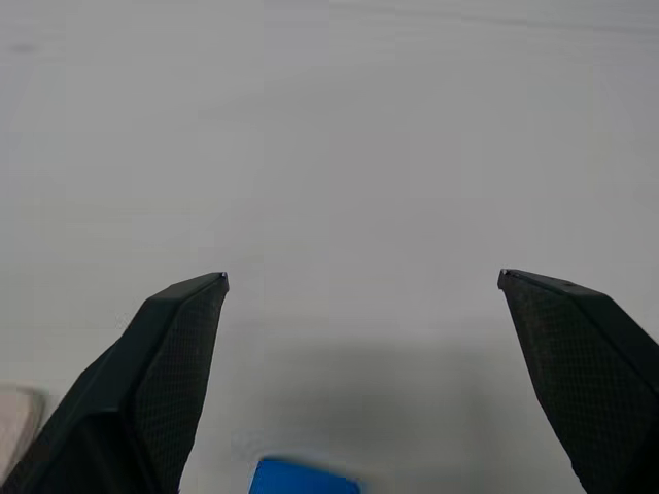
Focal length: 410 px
How far is the blue block seen at (306, 479) from where the picture was taken? Answer: approx. 123 millimetres
Can you tell how far pixel (130, 378) is from the camera? Answer: approx. 59 millimetres
is pixel (275, 480) nearer to camera compared to pixel (579, 389)
Reply YES or NO. Answer: NO
What distance separates pixel (569, 387) from the camera? Answer: approx. 74 millimetres
Compute the depth of pixel (168, 348) in camera coordinates. Answer: approx. 67 millimetres
Tell me the distance from the viewpoint to pixel (604, 418). Answer: approx. 65 millimetres
How far does the camera sit from pixel (594, 454)? Answer: approx. 67 millimetres
how far between the blue block seen at (306, 479) and pixel (604, 418) Answer: approx. 88 millimetres
